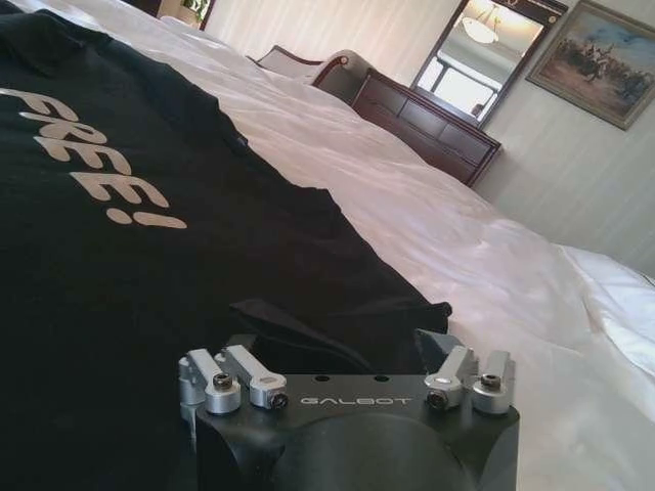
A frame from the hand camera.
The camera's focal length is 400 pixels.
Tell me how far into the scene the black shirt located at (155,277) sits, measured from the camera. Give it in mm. 210 mm or so.
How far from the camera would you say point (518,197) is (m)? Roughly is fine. Around 3.06 m.
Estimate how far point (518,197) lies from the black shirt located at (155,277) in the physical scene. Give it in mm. 3287 mm or so.
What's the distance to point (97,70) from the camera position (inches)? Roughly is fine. It's 16 in away.
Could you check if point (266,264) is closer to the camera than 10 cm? Nope
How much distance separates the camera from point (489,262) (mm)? Around 591 mm.
